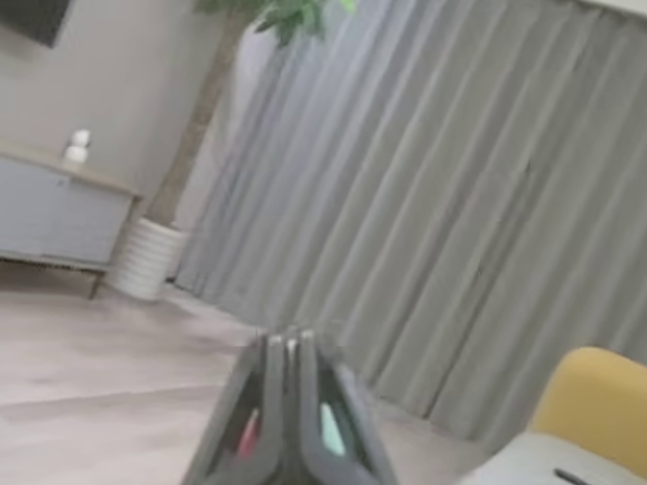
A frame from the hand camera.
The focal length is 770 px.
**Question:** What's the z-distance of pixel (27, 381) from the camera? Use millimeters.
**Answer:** Measured from the camera, pixel (27, 381) is 1975 millimeters away.

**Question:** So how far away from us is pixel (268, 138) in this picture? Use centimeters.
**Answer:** From the lens, pixel (268, 138) is about 417 centimeters away.

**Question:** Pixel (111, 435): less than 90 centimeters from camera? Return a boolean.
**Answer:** False

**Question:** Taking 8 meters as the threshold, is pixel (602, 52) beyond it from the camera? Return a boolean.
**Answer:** False

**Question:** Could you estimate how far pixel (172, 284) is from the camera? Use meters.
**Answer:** Relative to the camera, pixel (172, 284) sits at a depth of 4.21 meters.

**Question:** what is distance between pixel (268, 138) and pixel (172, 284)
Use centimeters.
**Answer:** The distance separating pixel (268, 138) and pixel (172, 284) is roughly 96 centimeters.

